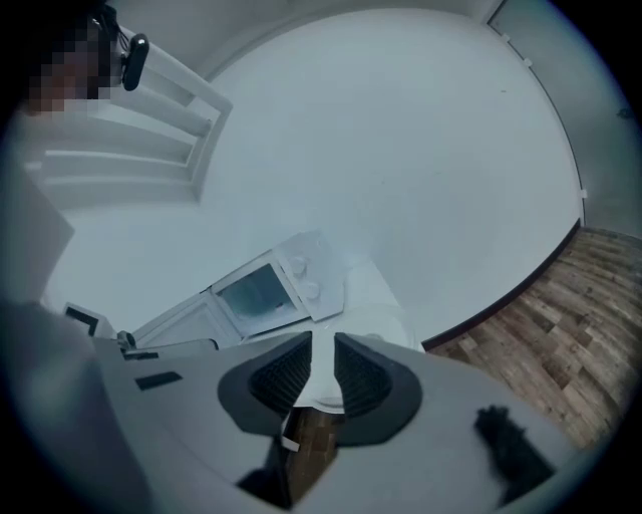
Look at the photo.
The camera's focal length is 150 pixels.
(1) Depth to point x=210, y=326, please.
Solution: 0.423 m
(2) What distance separates point x=421, y=173 from the camera?
Solution: 0.609 m
(3) Which is farther out, point x=453, y=238 or point x=191, y=311?
Solution: point x=453, y=238
(4) How distant is point x=459, y=206 from point x=453, y=238?
Solution: 0.173 m
(5) What is the Euclidean distance between point x=321, y=178 and point x=210, y=326?
Solution: 0.775 m
(6) Looking at this photo, what's the depth of point x=244, y=236?
Solution: 0.814 m
(7) How long would a straight line from point x=191, y=311 to point x=244, y=236 be?
Solution: 0.522 m
